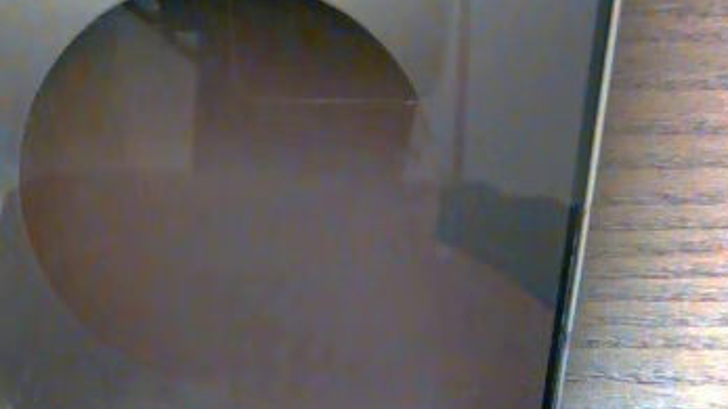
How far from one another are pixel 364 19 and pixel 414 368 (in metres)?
0.042

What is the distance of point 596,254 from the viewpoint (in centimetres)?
9.1

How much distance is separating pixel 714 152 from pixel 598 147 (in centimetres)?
1.4

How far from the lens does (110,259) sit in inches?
3.00

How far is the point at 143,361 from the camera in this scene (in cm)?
8.0

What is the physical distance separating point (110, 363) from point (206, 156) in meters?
0.029

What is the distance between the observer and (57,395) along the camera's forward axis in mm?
80

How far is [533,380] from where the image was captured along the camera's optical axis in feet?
0.288

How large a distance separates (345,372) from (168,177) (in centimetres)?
3.2

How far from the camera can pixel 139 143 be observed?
0.073 meters

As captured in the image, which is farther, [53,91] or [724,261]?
[724,261]

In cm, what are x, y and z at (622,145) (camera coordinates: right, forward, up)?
(3.0, 8.7, 0.7)

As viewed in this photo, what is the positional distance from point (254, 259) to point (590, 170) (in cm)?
4.1

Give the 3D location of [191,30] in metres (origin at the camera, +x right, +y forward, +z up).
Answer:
(-0.018, 0.070, 0.018)

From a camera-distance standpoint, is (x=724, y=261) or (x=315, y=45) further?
(x=724, y=261)

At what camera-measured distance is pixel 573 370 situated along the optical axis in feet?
0.312

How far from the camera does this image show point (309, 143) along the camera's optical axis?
76 mm

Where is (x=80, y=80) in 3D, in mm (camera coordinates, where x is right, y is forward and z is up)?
(-30, 70, 13)

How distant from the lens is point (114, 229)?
0.075m
